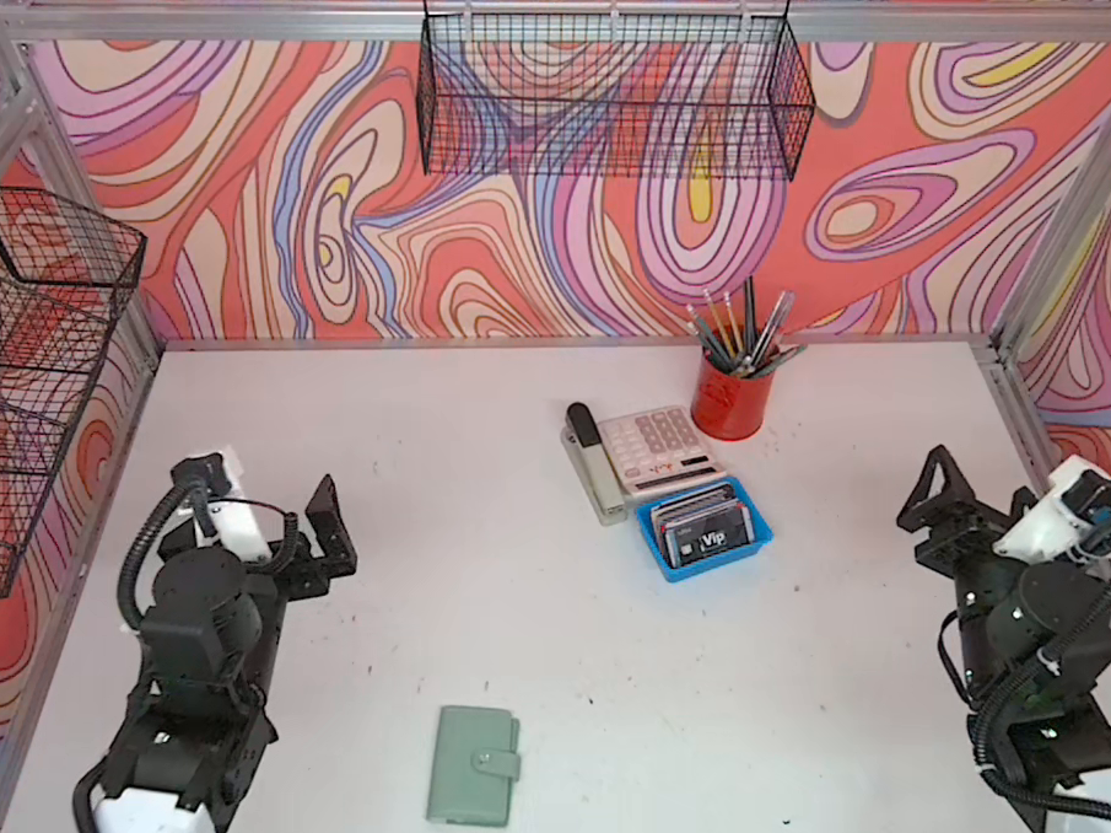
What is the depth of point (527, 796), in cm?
85.0
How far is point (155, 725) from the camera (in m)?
0.572
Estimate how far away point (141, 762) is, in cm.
55.1
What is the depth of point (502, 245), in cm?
117.6
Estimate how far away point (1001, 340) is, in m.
1.276
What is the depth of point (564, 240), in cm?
116.7
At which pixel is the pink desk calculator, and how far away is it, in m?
(667, 449), 1.101 m
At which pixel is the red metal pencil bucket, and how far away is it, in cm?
(726, 404), 107.7 cm
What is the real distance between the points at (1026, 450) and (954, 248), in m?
0.278
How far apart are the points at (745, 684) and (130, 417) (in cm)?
85.7
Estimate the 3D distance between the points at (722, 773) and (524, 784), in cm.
19.0
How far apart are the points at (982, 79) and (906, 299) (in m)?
0.325
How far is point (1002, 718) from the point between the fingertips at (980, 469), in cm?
24.0
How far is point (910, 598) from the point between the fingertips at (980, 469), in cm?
26.7
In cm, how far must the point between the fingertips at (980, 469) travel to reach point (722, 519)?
29.5
